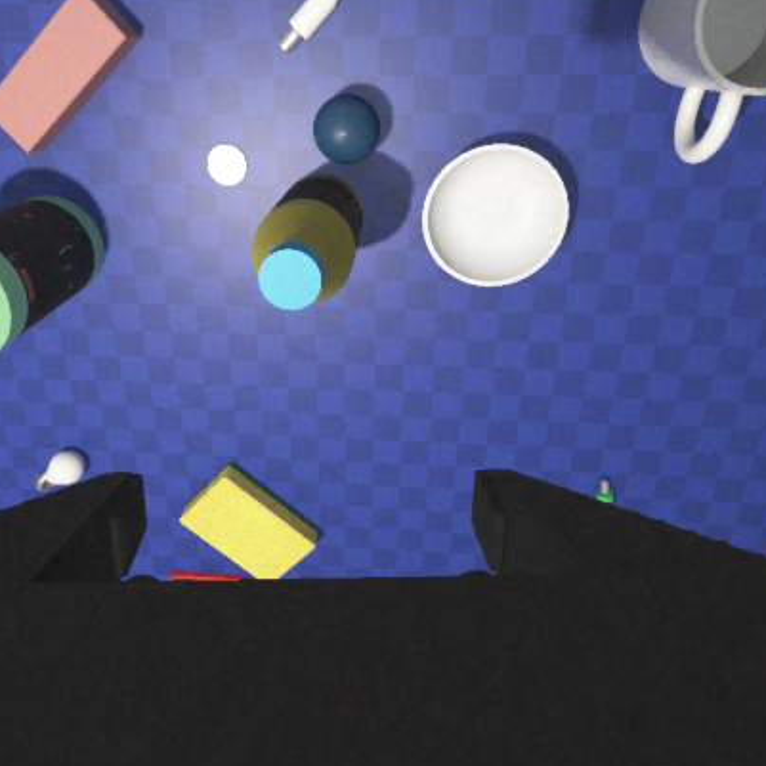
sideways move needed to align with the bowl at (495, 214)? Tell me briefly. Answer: Just about 11.8 centimetres right.
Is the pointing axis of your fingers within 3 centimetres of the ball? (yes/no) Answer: No.
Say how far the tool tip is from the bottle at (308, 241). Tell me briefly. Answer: Close to 21.2 centimetres.
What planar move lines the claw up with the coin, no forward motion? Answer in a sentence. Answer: Jog 5.3 centimetres left and 4.1 centimetres up.
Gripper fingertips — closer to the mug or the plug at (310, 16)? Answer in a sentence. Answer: The plug is the nearer one.
